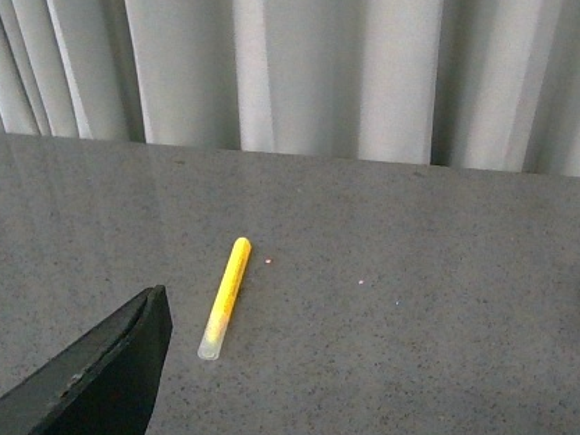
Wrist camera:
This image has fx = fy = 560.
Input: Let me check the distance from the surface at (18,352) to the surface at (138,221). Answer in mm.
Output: 177 mm
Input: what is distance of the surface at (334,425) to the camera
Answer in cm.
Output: 36.7 cm
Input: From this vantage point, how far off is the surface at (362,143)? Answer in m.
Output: 0.678 m
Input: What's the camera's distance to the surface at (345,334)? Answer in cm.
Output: 43.5 cm
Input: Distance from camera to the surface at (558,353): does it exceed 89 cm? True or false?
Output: False
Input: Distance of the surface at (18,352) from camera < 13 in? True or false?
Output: False
